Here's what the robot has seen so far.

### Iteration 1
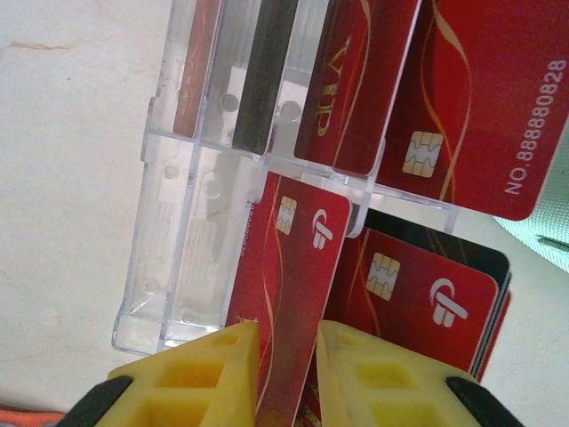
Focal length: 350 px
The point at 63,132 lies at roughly 0.17 m from the camera.
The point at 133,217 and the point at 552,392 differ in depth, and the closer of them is the point at 133,217.
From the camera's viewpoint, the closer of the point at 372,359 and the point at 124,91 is the point at 372,359.

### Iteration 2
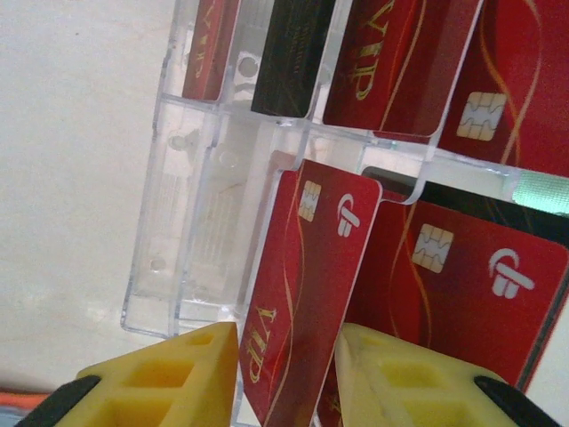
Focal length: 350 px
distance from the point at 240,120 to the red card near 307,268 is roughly 0.09 m
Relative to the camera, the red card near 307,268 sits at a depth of 0.10 m.
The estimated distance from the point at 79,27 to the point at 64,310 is 0.13 m.

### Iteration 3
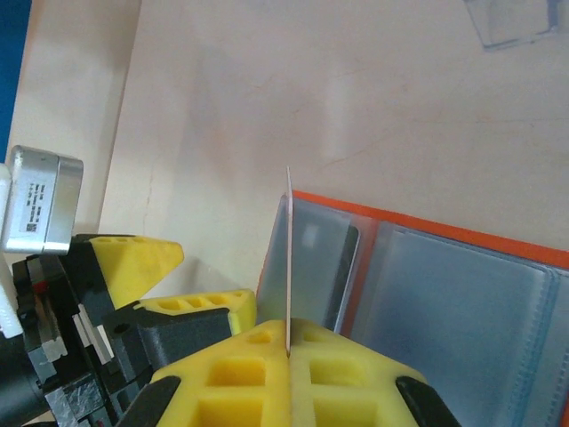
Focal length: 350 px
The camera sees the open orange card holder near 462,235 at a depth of 0.12 m.
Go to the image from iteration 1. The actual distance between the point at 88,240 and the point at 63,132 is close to 0.05 m.
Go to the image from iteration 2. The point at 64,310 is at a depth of 0.17 m.

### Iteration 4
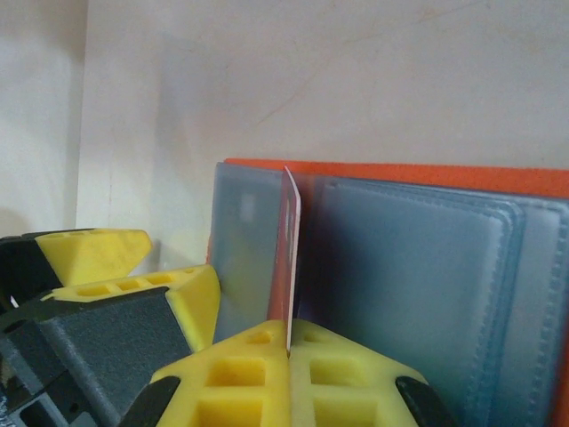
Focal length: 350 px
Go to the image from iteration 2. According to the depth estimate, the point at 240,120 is 0.16 m from the camera.
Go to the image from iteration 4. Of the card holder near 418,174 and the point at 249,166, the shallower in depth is the card holder near 418,174.
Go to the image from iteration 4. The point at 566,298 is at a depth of 0.06 m.
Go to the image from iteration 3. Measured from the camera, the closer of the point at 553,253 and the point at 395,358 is the point at 553,253.
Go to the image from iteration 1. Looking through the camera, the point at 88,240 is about 0.18 m away.
